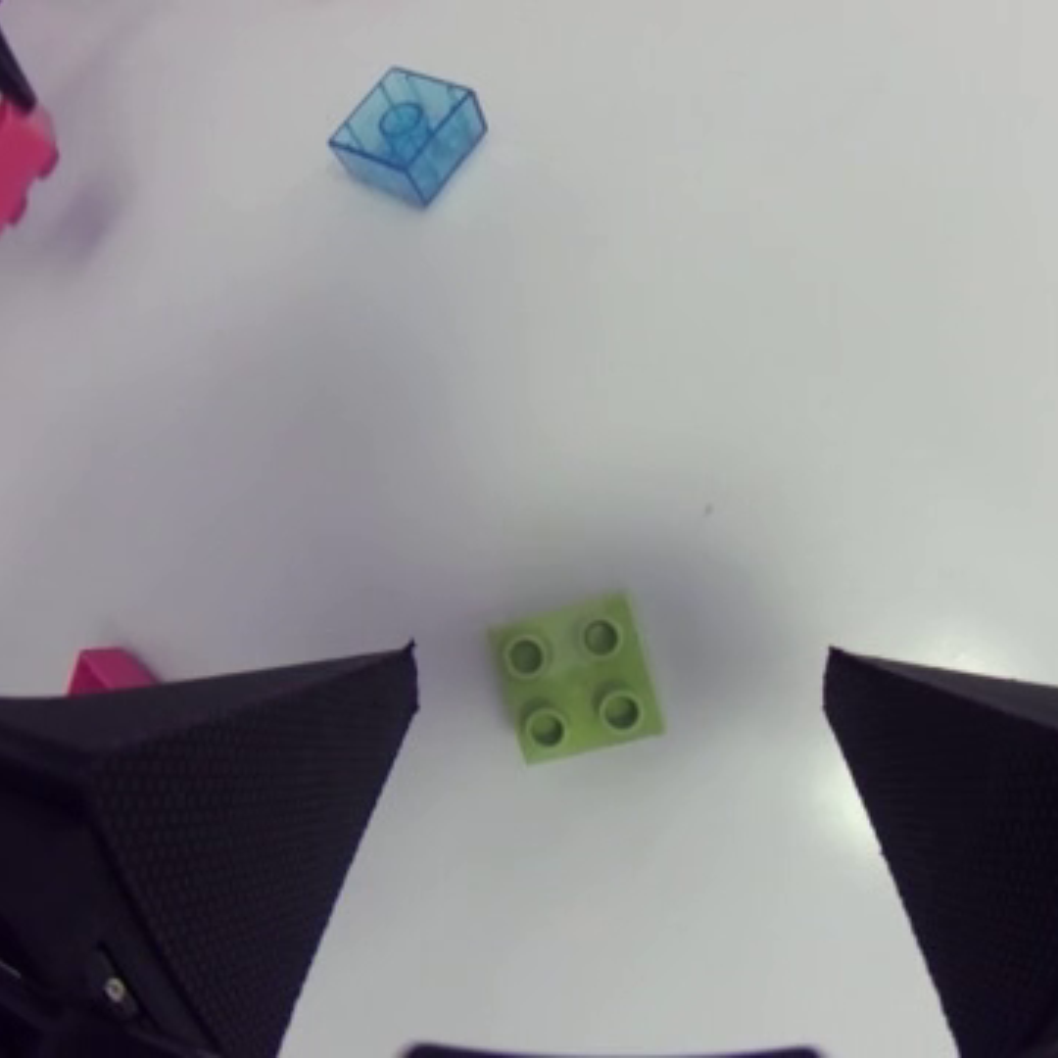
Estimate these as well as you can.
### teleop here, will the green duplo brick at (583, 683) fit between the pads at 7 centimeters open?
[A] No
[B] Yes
[B] Yes

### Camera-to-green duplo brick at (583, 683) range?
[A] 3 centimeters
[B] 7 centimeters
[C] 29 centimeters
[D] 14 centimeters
[D] 14 centimeters

